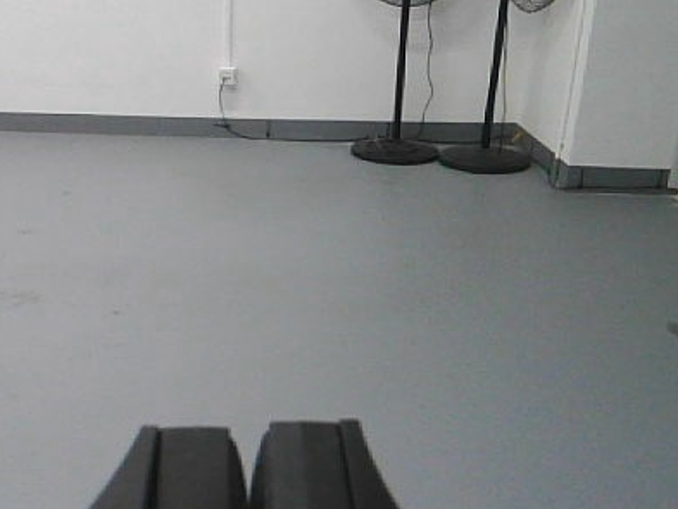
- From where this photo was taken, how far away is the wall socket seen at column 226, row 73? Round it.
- 13 feet
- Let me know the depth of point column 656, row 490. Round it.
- 5 feet
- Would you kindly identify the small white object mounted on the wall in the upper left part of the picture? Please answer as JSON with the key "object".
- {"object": "wall socket"}
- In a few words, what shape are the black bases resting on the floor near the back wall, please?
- Round and flat
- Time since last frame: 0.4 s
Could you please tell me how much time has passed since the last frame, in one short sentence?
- It has been 0.4 seconds since the last frame.
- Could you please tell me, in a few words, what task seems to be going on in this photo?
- No clear task; gripper facing empty floor
